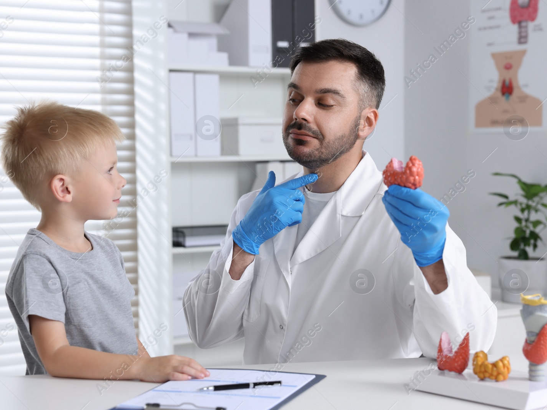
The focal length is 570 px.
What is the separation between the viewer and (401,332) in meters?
1.40

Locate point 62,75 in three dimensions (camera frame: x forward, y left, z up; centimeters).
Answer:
(248, 91, 56)

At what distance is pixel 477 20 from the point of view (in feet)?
8.73

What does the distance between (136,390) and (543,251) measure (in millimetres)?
1990

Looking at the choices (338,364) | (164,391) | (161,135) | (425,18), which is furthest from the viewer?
(425,18)

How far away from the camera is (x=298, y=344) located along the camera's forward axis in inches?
56.5

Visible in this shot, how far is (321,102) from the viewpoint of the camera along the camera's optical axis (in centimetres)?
146

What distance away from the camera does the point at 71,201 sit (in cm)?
114

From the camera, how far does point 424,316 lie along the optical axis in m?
1.18

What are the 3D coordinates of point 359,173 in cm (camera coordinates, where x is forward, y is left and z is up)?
(154, -23, 9)

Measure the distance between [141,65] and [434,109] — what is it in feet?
4.91

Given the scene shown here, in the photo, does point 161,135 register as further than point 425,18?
No

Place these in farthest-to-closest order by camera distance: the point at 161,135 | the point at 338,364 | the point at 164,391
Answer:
1. the point at 161,135
2. the point at 338,364
3. the point at 164,391

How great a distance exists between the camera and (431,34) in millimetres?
2958

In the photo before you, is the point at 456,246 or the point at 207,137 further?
the point at 207,137

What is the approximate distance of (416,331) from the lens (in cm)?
123

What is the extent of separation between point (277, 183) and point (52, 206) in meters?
1.45

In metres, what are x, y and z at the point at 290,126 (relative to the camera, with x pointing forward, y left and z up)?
(1.47, -0.04, 0.20)

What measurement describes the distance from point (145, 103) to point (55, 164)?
1.42 m

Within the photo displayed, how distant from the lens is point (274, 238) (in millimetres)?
1522

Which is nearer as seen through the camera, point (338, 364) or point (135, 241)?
point (338, 364)

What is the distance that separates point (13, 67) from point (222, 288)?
1602 millimetres

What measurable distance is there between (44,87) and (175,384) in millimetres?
1903
